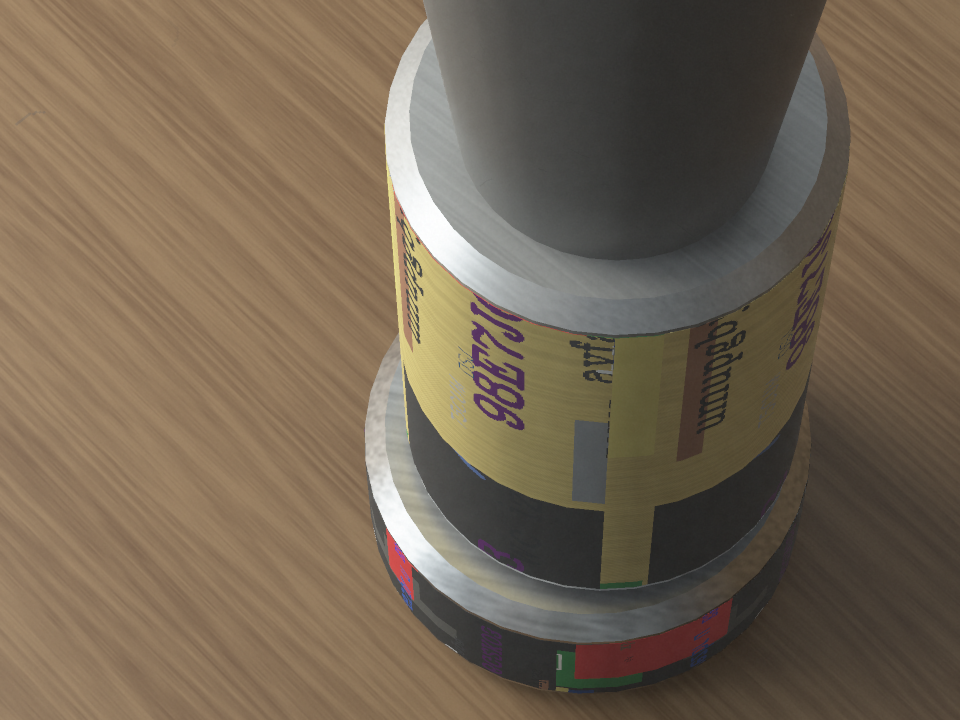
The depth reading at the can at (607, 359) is 0.483 m.
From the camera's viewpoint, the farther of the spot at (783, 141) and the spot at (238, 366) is the spot at (238, 366).
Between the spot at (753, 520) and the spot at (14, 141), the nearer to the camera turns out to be the spot at (753, 520).
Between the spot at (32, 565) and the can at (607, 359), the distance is 0.174 m.
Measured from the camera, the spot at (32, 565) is 0.613 m away.
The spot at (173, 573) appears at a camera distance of 0.612 m.
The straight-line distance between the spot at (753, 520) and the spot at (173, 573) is 0.120 m.
